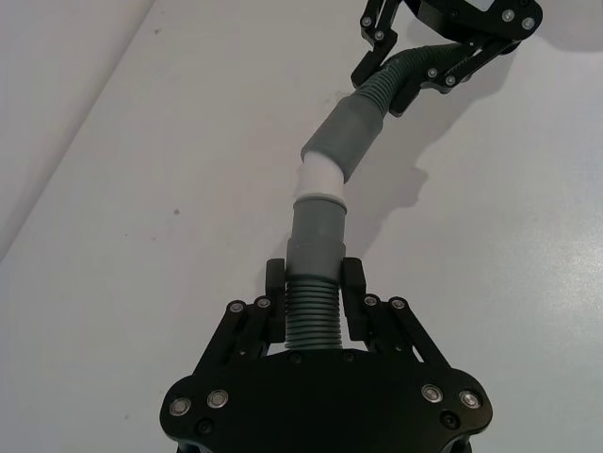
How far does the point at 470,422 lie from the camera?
8.9 centimetres

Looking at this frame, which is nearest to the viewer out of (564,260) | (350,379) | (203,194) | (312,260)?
(350,379)

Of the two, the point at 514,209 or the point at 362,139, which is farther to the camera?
the point at 514,209

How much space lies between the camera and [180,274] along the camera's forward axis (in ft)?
0.99

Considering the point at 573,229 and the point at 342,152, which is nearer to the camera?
the point at 342,152

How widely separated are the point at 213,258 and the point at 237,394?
219mm

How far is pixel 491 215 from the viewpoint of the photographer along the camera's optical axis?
10.45 inches

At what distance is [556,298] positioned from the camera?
237mm

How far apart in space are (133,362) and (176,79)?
304mm

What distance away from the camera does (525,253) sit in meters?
0.25

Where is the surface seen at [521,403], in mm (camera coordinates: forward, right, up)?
(212, 128, -101)

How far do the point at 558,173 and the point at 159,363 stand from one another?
0.32m

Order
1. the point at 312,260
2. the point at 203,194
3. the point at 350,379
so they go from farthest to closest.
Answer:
1. the point at 203,194
2. the point at 312,260
3. the point at 350,379

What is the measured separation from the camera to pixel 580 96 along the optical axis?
287 mm

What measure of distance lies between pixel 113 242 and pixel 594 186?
38.1 centimetres

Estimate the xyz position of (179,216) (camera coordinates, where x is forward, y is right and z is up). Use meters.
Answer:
(0.330, -0.108, 0.010)

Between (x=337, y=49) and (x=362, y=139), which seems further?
(x=337, y=49)

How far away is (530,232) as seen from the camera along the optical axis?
257 millimetres

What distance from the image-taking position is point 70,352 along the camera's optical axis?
28.8cm

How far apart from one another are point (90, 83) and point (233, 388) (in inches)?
18.18

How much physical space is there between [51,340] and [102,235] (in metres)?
0.09

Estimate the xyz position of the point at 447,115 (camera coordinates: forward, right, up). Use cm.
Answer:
(30.5, 12.1, 9.3)

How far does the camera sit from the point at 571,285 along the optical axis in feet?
0.78
